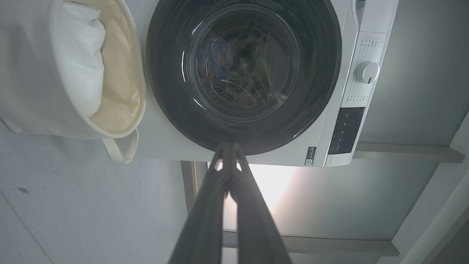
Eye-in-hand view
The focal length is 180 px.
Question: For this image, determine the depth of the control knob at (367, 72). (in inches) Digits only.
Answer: 17.3

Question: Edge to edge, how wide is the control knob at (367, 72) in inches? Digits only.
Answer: 2.2

